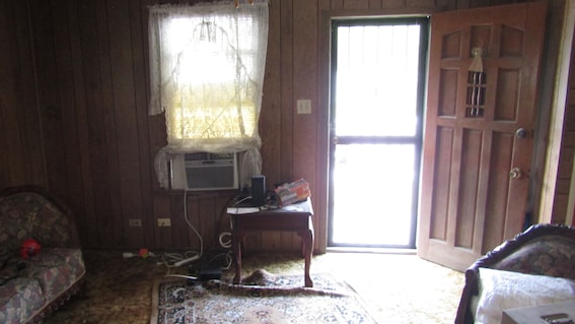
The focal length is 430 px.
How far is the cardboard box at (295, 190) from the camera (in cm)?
310.0
